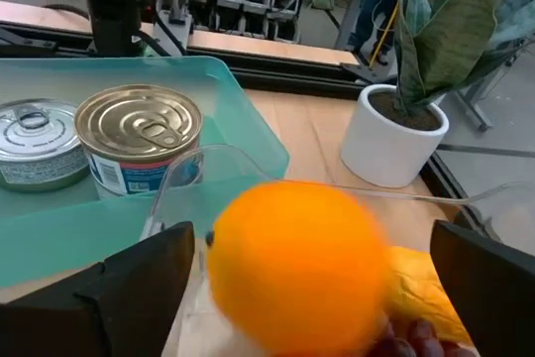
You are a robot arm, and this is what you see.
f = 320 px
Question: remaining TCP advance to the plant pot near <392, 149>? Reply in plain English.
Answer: The fingertips would draw even with the plant pot near <392, 149> after a forward move of 205 mm.

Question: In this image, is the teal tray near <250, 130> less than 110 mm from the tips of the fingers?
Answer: No.

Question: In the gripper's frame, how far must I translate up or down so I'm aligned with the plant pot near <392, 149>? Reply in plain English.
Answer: The up/down move of the end effector in its own frame that lines it up with the plant pot near <392, 149> is 25 mm down.

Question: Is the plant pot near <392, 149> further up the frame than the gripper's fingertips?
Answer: Yes.

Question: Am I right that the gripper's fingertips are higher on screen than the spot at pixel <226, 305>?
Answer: Yes.

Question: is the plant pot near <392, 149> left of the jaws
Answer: No.

